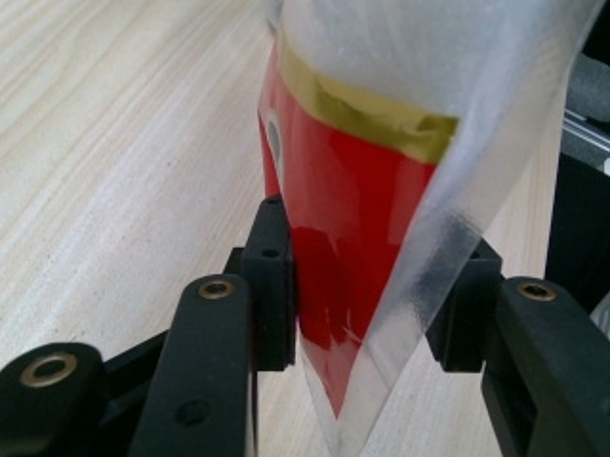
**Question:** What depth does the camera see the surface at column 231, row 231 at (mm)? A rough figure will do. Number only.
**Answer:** 185

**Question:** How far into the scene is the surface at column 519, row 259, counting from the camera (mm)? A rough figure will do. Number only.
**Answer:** 206

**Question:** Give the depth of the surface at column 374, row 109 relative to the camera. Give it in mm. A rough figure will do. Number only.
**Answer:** 66

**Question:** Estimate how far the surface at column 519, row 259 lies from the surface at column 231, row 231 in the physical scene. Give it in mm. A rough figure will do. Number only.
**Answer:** 144

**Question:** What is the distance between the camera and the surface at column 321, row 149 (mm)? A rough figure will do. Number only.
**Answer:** 75

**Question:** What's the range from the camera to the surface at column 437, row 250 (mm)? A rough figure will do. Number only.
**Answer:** 73

